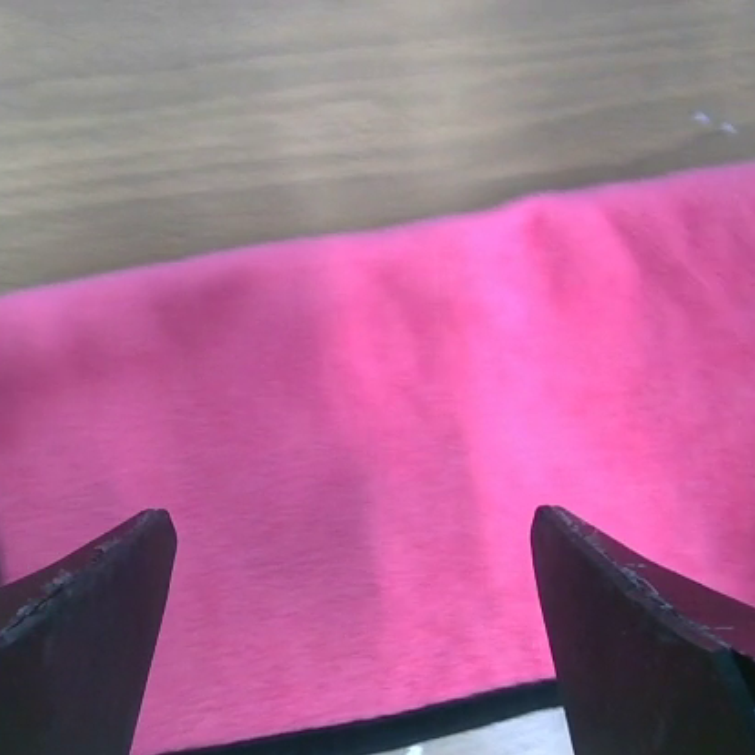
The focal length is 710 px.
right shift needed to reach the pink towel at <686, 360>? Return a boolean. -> True
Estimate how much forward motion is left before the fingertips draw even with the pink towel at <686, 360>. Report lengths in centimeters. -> 7.9
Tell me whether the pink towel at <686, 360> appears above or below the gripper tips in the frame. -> Above
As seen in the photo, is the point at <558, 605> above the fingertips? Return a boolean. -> False
